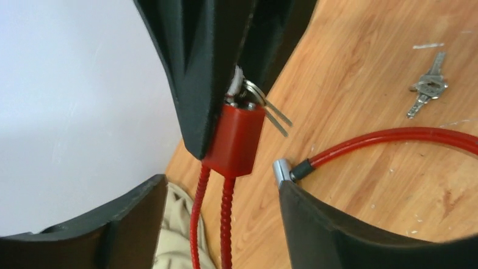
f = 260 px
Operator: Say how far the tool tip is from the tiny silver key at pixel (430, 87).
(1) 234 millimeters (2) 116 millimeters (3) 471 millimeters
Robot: 1
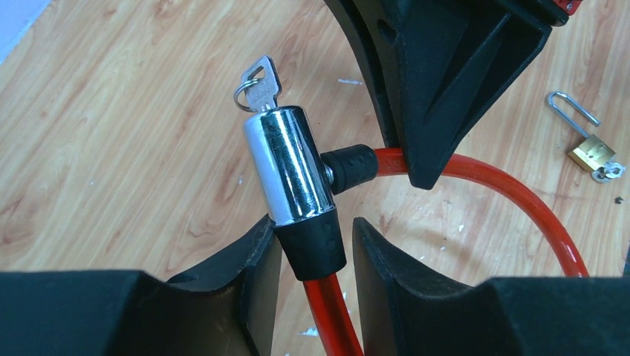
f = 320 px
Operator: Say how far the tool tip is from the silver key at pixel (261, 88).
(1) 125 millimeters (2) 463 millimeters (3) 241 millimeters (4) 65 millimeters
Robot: 4
